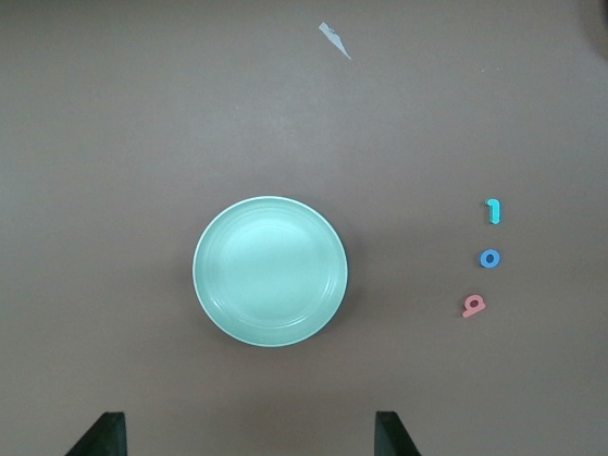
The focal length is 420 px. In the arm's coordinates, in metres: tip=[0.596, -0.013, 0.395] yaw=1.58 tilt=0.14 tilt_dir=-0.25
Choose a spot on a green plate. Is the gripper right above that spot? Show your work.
Green plate: at (269, 261)
Where the gripper would land: (281, 240)
Offset right in the image: about -0.017 m
Offset up in the image: about -0.028 m
Image right, in the arm's axes = (cos(yaw), sin(yaw)) = (cos(1.58), sin(1.58)) = (-0.009, 1.000)
Image up, in the arm's axes = (-sin(yaw), cos(yaw)) = (-1.000, -0.009)
Move = offset right * image right + offset up * image up = -0.017 * (-0.009, 1.000) + (-0.028) * (-1.000, -0.009) = (0.028, -0.017) m
New position = tip + move = (0.596, -0.013) + (0.028, -0.017) = (0.624, -0.030) m
Length of the move = sqrt(0.028^2 + (-0.017)^2) = 0.033 m
Lined up (within 0.02 m)? 0.033 >= 0.02, so no
